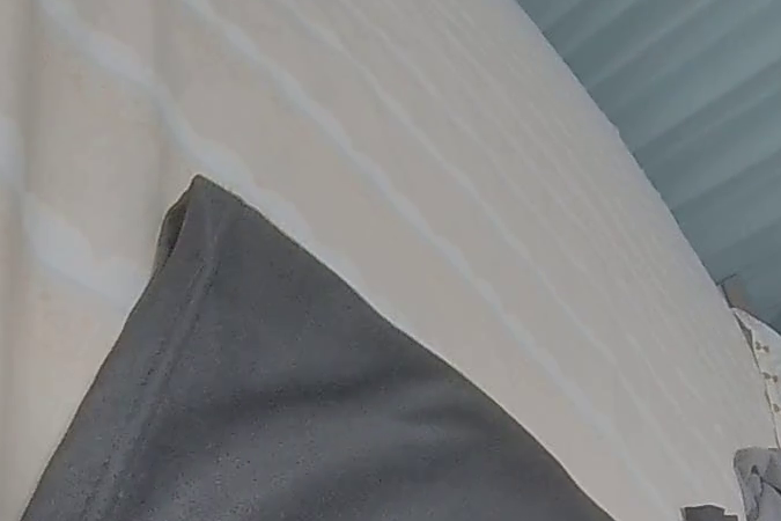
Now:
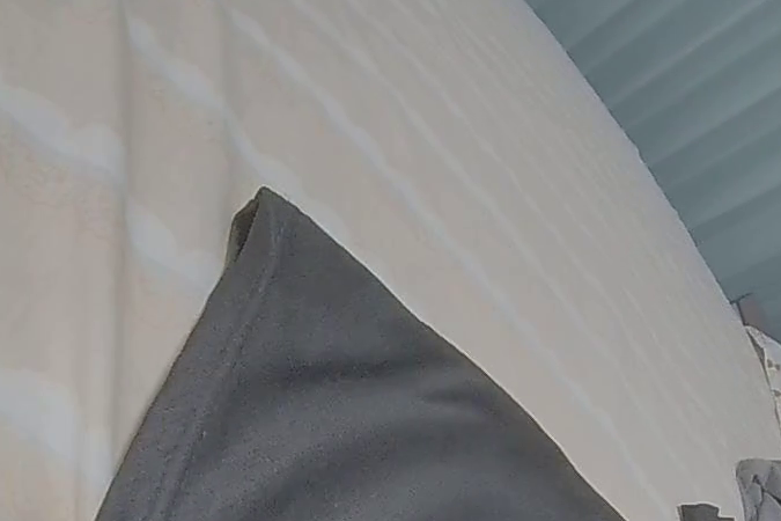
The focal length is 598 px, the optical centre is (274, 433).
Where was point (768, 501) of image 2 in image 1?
[768, 492]
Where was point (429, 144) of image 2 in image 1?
[401, 124]
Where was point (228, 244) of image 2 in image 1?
[156, 248]
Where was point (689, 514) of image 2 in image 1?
[693, 517]
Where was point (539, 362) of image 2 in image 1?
[531, 364]
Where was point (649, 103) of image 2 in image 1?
[627, 84]
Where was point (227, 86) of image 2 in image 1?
[160, 61]
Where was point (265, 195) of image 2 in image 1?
[200, 185]
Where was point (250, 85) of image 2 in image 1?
[189, 59]
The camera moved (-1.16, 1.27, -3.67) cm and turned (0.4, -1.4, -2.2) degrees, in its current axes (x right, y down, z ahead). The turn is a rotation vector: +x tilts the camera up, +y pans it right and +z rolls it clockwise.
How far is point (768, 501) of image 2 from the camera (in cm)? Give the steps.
Match in image 1: (768, 492)
Lens distortion: too large to triangulate
Depth ≈ 59.5 cm
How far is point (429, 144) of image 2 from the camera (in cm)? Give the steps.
Match in image 1: (401, 124)
Lens distortion: too large to triangulate
Depth ≈ 34.7 cm
